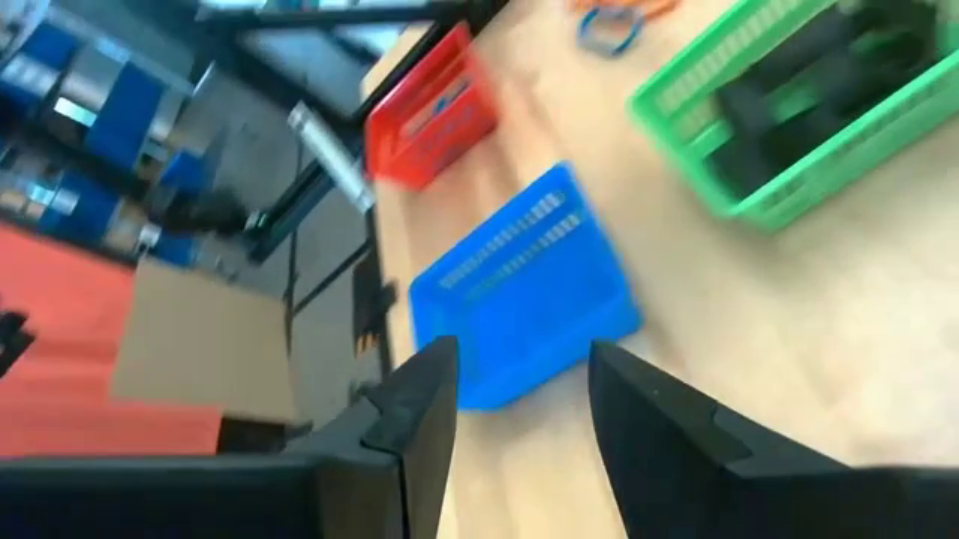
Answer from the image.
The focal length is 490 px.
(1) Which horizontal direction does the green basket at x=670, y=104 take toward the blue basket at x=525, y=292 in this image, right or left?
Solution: Left
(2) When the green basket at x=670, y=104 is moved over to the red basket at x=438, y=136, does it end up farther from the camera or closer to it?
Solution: Farther
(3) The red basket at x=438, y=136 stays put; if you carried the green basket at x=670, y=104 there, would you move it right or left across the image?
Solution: Left
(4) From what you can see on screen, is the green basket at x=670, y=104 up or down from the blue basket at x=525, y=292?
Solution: Up
